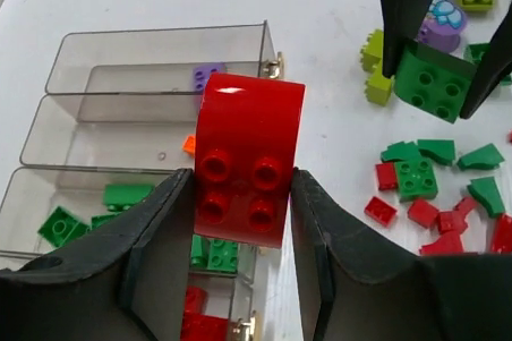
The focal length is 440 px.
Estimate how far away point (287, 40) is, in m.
0.495
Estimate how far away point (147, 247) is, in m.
0.085
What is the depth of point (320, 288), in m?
0.072
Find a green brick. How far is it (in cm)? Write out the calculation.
Pixel: (432, 82)
Edge pixels: (398, 68), (465, 94)
Size in the image = √((465 - 398)² + (94 - 68)²) = 72 px
Real size ≈ 4.0 cm
Depth = focal length × real size / size in the image = 440 × 4.0 / 72 = 24.4 cm
